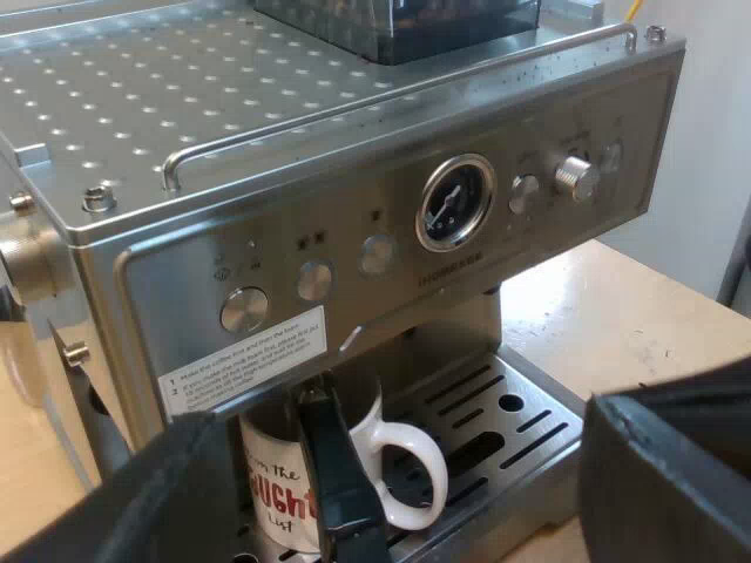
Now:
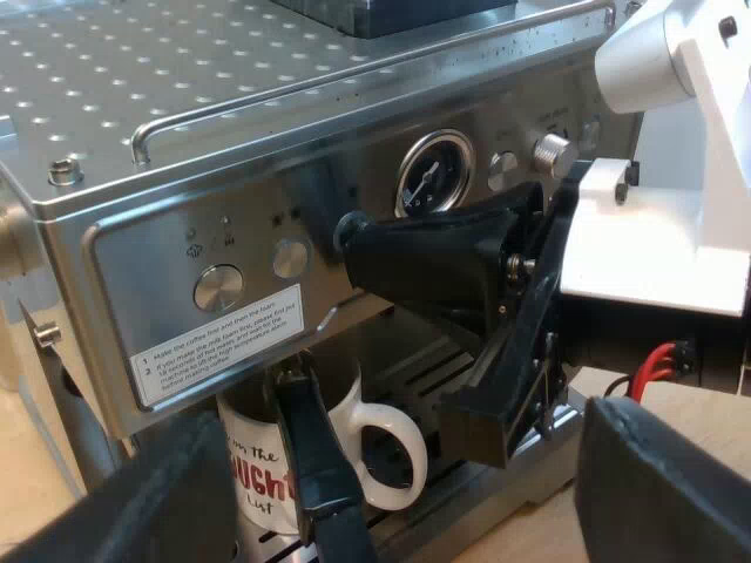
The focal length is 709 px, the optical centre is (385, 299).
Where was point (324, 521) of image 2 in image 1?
[346, 541]
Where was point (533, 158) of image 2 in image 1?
[554, 181]
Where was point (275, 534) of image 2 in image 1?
[295, 552]
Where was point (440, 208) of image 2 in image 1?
[462, 230]
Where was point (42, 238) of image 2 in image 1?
[75, 262]
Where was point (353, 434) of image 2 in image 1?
[374, 453]
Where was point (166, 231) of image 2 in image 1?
[194, 255]
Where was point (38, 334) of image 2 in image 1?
[67, 354]
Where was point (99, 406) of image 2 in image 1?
[125, 424]
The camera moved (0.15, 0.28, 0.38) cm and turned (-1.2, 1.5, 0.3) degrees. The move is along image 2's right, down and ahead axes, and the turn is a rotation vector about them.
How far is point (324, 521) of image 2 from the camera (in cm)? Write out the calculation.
Match in image 1: (346, 541)
Lens distortion: small
Corrected for the turn = (346, 541) rotated by (1.2, -1.5, -0.3) degrees = (329, 525)
Parallax in x = 329 - 324 = 5 px, too small to triangulate
Depth: about 27.0 cm
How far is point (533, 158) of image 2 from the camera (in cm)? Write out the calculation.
Match in image 1: (554, 181)
Lens distortion: small
Corrected for the turn = (554, 181) rotated by (1.2, -1.5, -0.3) degrees = (534, 166)
Parallax in y = 166 - 158 = 8 px, too small to triangulate
Depth: about 33.9 cm
